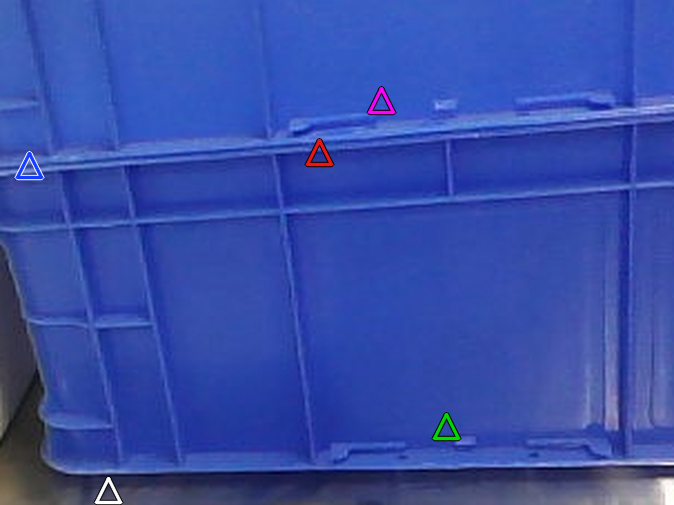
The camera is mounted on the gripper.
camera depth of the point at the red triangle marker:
45 cm
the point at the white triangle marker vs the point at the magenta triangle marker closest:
The point at the magenta triangle marker
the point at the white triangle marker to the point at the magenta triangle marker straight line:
23 cm
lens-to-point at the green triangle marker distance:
50 cm
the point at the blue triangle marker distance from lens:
46 cm
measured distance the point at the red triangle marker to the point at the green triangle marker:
14 cm
